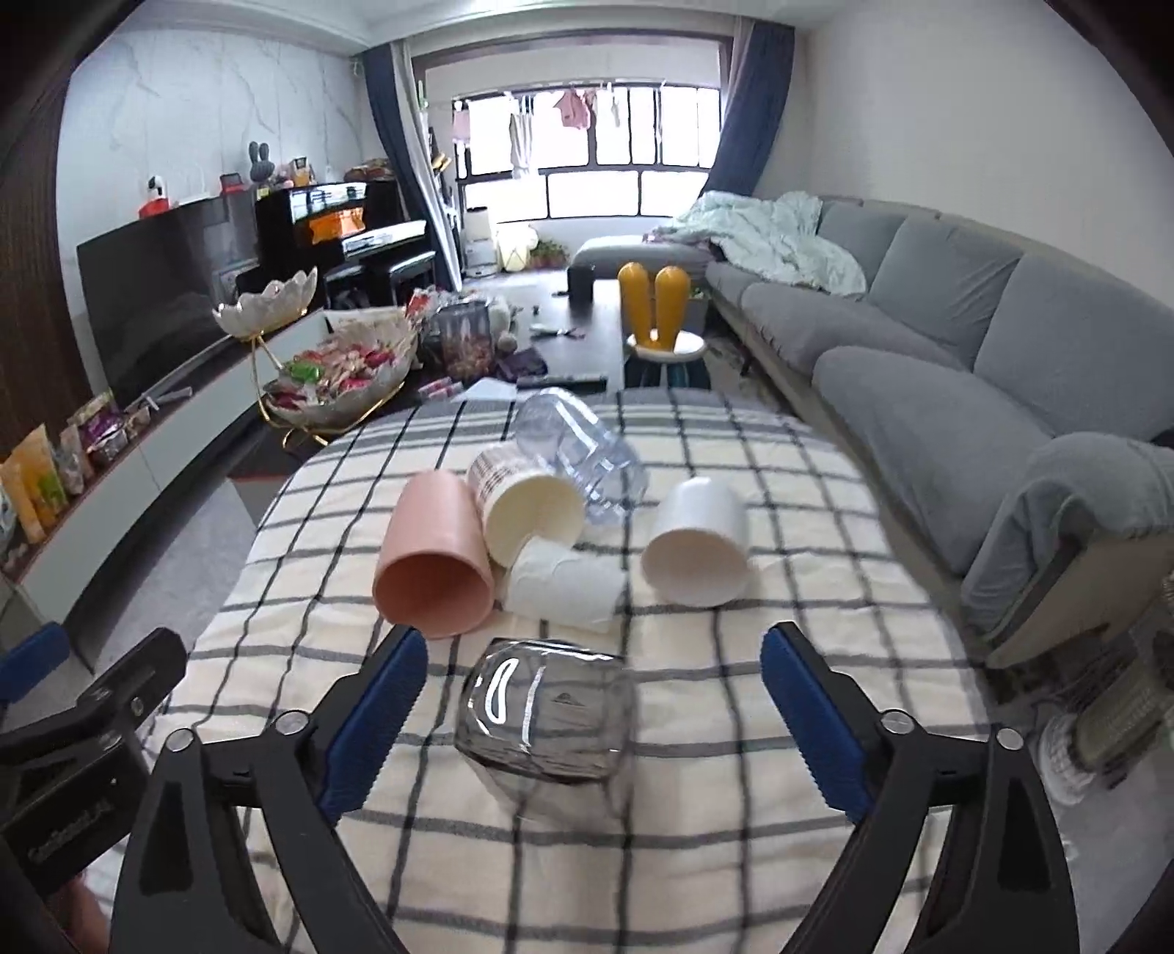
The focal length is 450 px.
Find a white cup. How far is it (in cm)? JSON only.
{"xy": [695, 561], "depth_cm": 26.5}
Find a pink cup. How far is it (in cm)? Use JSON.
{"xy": [434, 581], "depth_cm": 28.1}
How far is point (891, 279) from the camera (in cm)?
133.7
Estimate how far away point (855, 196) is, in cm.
189.1
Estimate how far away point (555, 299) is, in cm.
132.1
